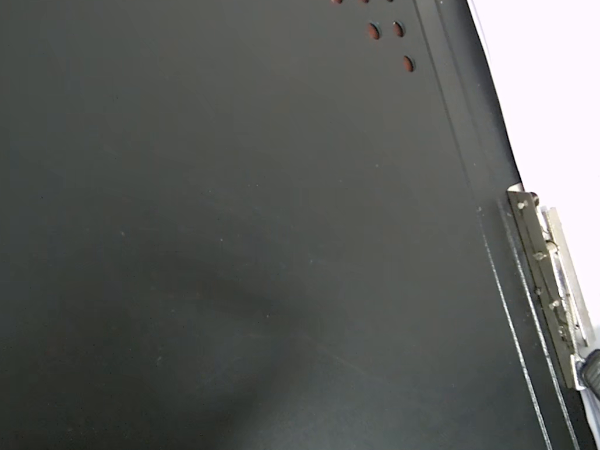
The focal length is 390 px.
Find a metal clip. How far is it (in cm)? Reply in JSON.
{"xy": [540, 227], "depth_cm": 19.6}
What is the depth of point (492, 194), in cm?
18.8
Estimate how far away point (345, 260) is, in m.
0.143
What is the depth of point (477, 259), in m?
0.177
